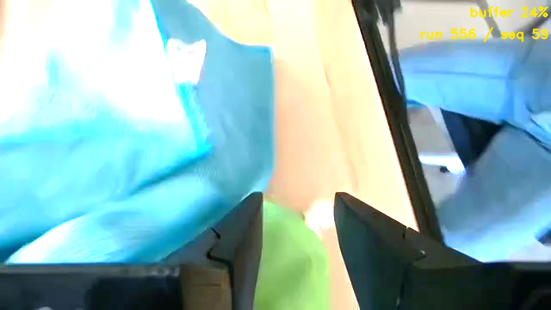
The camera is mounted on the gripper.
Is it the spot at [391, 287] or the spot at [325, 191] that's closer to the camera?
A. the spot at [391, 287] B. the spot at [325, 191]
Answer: A
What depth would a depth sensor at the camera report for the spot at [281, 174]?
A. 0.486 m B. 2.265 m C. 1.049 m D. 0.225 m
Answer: D
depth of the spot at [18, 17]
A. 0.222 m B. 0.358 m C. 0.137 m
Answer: A
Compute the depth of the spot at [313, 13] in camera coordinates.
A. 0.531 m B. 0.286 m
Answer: B
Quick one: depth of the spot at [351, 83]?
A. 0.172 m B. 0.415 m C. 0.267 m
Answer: C
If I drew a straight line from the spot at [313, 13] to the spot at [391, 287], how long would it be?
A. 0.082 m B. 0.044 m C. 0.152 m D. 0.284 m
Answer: D
